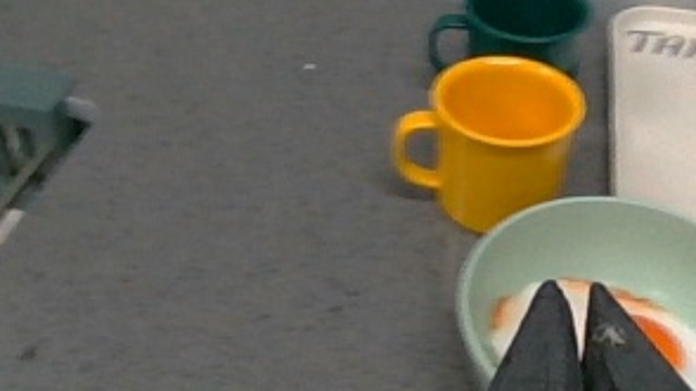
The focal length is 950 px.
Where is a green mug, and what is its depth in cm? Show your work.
Pixel: (517, 15)
Edges: (439, 20), (586, 26)
Span in pixels = sqrt((586 - 439)^2 + (26 - 20)^2) = 147 px
Physical span: about 8.8 cm
Depth = focal length * physical span / span in pixels = 950 * 8.8 / 147 = 56.9 cm
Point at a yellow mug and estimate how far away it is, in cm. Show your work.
Pixel: (507, 114)
Edges: (440, 202), (554, 69)
Span in pixels = sqrt((554 - 440)^2 + (202 - 69)^2) = 175 px
Physical span: about 9.1 cm
Depth = focal length * physical span / span in pixels = 950 * 9.1 / 175 = 49.4 cm
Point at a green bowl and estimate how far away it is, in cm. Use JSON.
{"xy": [640, 247], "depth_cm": 43.3}
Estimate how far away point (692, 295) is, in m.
0.423
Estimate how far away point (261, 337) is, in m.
0.425
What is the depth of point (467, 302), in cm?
37.8
